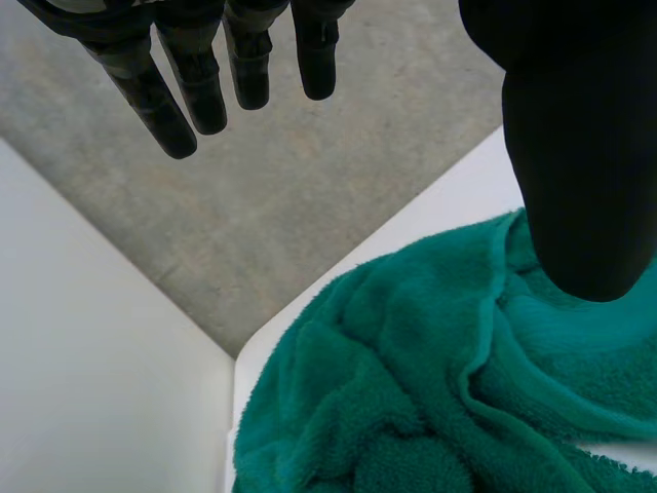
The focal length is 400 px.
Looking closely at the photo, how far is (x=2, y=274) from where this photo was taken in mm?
299

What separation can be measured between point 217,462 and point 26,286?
21.5 centimetres

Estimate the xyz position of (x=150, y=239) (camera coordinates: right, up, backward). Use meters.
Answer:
(-0.222, 0.012, -0.497)

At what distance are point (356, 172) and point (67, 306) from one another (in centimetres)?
35.5

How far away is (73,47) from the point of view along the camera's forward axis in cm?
43.4

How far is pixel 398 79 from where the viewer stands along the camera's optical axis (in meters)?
0.51

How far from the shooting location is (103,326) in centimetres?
35.6

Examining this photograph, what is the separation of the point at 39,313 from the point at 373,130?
40.7 cm

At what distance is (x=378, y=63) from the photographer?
0.50 meters

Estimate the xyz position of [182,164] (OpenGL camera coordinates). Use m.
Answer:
(-0.178, 0.103, -0.484)

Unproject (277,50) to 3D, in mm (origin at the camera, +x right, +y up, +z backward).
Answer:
(-61, 236, -475)

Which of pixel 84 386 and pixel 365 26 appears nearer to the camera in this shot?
pixel 84 386

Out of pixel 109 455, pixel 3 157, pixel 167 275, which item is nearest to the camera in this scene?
pixel 109 455

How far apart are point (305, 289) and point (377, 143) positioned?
21.7 cm

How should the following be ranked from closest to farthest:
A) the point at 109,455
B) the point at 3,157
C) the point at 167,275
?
1. the point at 109,455
2. the point at 3,157
3. the point at 167,275

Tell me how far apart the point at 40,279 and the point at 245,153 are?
0.26 m

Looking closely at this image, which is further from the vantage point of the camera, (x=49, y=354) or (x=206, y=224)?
(x=206, y=224)

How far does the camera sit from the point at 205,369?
45.6cm

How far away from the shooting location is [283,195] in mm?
518

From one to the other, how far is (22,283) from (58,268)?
0.05 metres

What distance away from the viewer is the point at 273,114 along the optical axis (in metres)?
0.49

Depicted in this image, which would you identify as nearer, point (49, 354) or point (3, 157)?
point (49, 354)

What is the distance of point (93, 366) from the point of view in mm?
313
